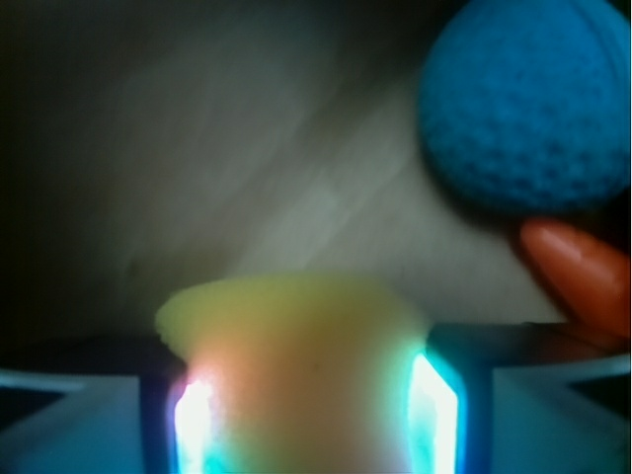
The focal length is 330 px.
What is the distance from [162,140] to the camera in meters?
0.074

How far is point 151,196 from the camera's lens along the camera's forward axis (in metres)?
0.073

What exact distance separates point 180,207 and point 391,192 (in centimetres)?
4.7

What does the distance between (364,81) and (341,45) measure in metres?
0.010

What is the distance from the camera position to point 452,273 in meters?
0.070

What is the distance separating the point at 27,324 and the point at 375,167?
0.089 meters

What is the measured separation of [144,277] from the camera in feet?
0.235

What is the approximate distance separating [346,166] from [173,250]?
43 millimetres

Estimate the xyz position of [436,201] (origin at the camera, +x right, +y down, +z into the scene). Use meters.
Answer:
(0.030, -0.009, 0.071)

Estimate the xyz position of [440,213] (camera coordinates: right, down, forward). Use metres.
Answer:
(0.031, -0.006, 0.071)

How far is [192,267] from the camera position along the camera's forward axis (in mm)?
72

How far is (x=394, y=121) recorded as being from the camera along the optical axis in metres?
0.073

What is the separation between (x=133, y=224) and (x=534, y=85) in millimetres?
79

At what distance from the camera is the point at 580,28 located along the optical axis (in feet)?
0.128

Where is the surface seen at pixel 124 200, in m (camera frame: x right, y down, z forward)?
(-0.040, -0.009, 0.073)

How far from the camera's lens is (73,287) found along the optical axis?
0.236 ft

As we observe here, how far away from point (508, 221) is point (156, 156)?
0.081 meters

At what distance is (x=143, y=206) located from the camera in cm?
7.3
